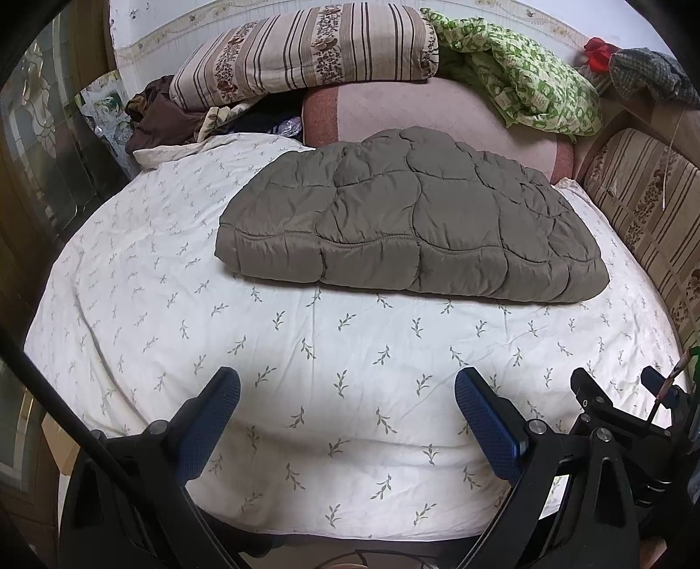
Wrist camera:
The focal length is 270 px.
How much more distant from the viewpoint is the surface at x=148, y=226 than the surface at x=406, y=173? Roughly is fine. Spell it out. one hundred thirty-six millimetres
Which lies at the greater depth: the surface at x=466, y=129 or the surface at x=569, y=382? the surface at x=466, y=129
Distance of the surface at x=162, y=389 from camera < 470 millimetres? Answer yes or no. yes
depth from camera for the surface at x=563, y=296
Roughly is fine. Spell it out. two hundred sixty-six millimetres
